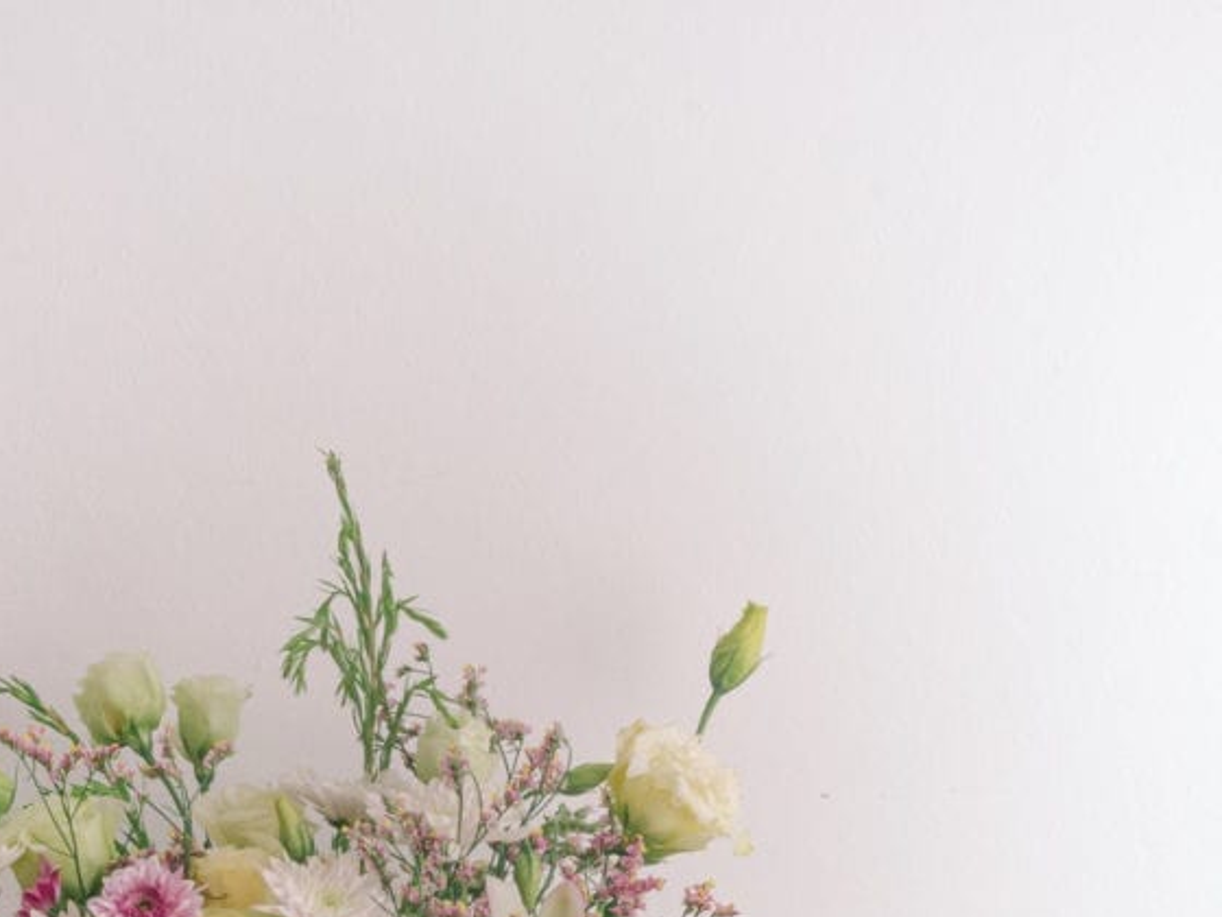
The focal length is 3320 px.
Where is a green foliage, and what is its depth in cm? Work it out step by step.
Location: (365, 642)
Edges: (328, 455), (389, 767)
Span in the image = √((389 - 328)² + (767 - 455)²) = 318 px
Actual span ≈ 13.9 cm
Depth = focal length · actual span / span in the image = 3320 · 13.9 / 318 = 145.1 cm
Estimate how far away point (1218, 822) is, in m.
1.56
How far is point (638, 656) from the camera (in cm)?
153.7
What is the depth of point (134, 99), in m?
1.52
